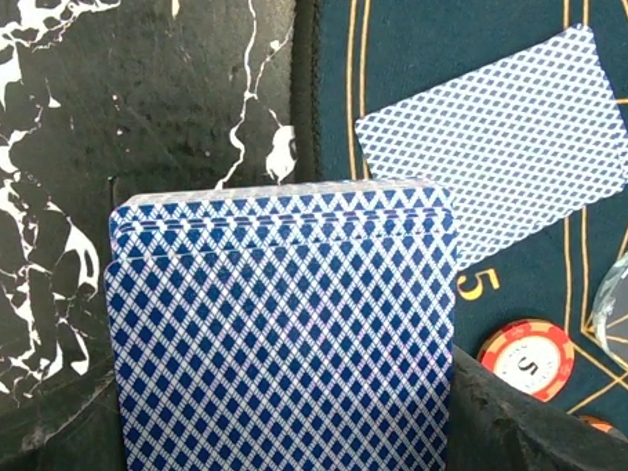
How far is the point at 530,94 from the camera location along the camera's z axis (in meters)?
0.22

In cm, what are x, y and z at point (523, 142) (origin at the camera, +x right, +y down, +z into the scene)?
(7.8, -3.4, 22.4)

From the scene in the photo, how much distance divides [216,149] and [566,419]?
0.16 m

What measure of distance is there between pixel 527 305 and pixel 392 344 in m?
0.15

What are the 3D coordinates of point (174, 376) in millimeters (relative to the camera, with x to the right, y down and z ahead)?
(-24, 25, 103)

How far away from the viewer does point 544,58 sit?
21.7 centimetres

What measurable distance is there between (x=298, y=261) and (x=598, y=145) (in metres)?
0.17

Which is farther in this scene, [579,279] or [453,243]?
[579,279]

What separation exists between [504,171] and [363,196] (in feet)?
0.44

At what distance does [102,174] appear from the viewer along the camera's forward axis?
22.5 cm

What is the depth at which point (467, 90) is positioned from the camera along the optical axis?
218 millimetres

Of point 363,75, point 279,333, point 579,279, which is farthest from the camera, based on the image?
point 579,279

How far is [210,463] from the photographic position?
0.11 m

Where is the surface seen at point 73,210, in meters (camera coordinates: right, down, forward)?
(-0.092, -0.009, 0.228)

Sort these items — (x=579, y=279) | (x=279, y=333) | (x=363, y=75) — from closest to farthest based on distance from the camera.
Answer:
(x=279, y=333) → (x=363, y=75) → (x=579, y=279)

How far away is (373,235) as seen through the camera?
0.11 metres

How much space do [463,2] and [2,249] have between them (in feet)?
0.64

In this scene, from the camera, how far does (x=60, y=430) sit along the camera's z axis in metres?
0.09

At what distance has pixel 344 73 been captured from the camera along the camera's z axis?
21.6 cm

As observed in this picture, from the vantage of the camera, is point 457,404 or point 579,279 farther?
point 579,279

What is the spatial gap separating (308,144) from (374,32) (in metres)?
0.04

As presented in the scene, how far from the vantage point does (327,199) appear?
107mm

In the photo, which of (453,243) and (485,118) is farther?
(485,118)
